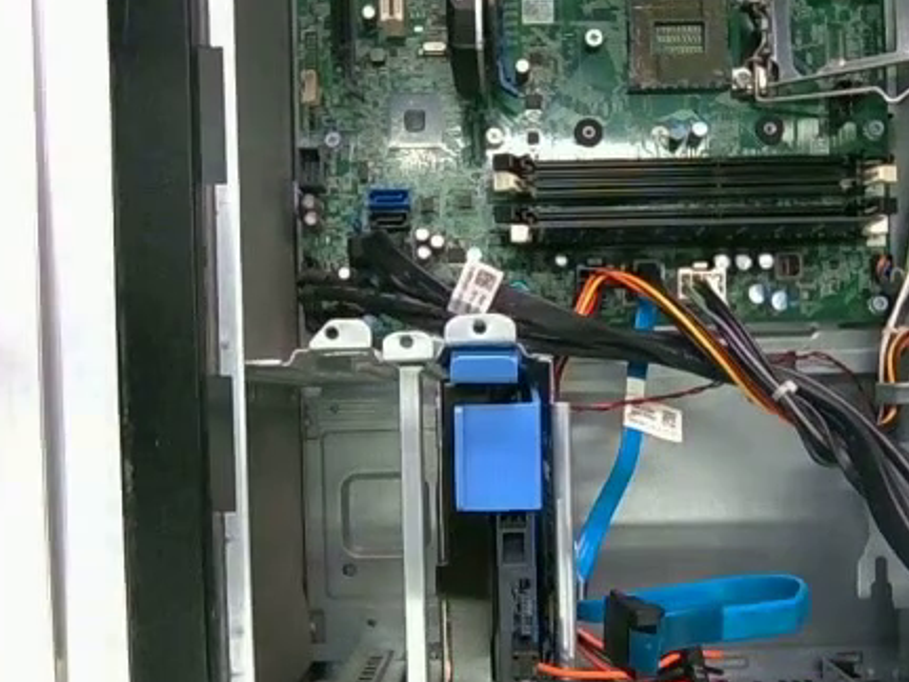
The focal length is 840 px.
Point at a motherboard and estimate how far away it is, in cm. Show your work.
Location: (543, 97)
Endpoints: (299, 116), (889, 116)
Span in the image = 889 − 299 = 590 px
Actual span ≈ 24.4 cm
Distance from the camera = focal length × actual span / span in the image = 840 × 24.4 / 590 = 34.7 cm
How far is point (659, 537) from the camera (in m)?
0.366
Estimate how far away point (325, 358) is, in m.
0.216
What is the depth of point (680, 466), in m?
0.365
